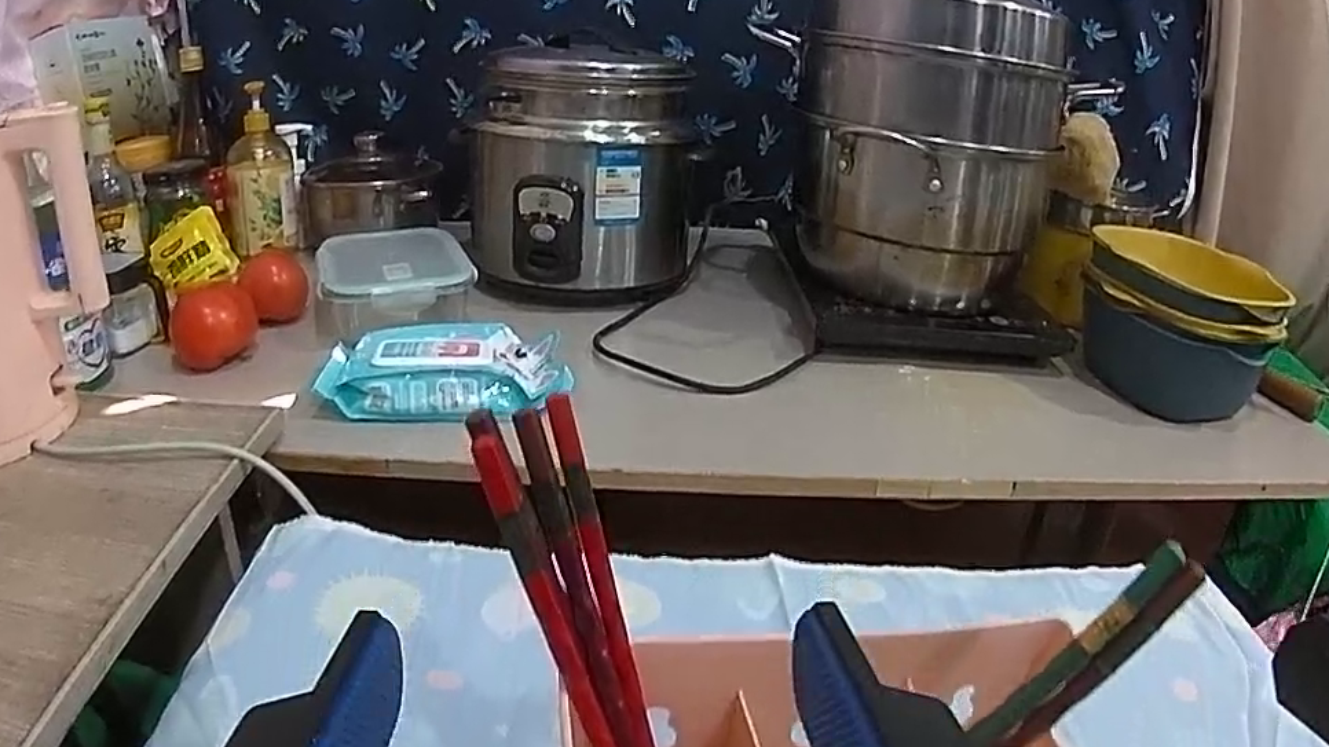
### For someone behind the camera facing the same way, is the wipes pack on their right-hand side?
no

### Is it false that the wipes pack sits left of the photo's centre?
no

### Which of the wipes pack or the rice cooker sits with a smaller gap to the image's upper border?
the rice cooker

